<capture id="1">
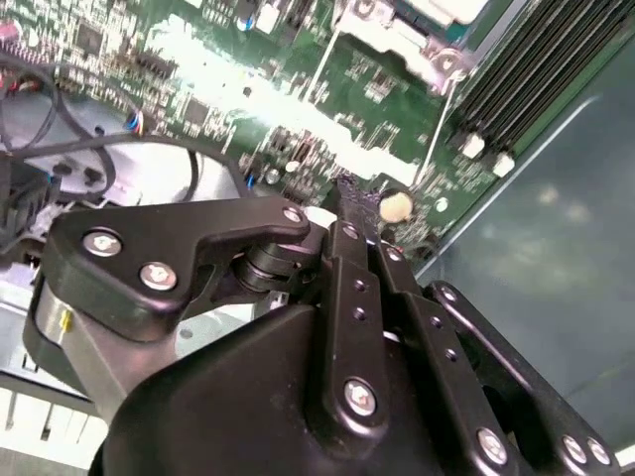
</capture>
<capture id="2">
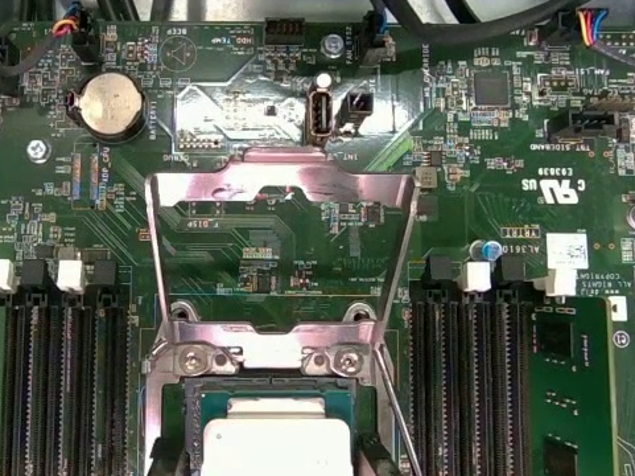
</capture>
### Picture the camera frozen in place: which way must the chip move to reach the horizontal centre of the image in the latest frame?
left

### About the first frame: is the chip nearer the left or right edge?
left

